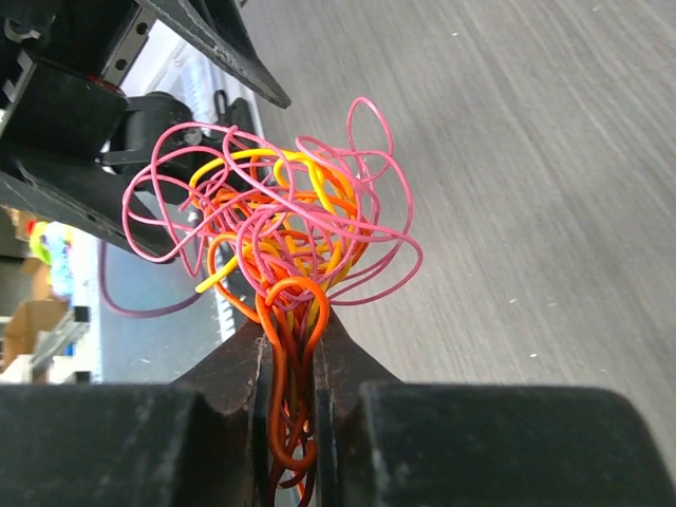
Query: Relative to the camera, is the surface at (655,135) nearer than the surface at (35,165)?
a. No
b. Yes
Result: a. No
Query: I need to know which is nearer the camera, the surface at (228,364) or the surface at (286,314).
a. the surface at (286,314)
b. the surface at (228,364)
Result: b. the surface at (228,364)
Query: At what distance from the camera does the surface at (329,267) appear?
a. 213mm
b. 45mm
c. 127mm
d. 76mm
Result: c. 127mm
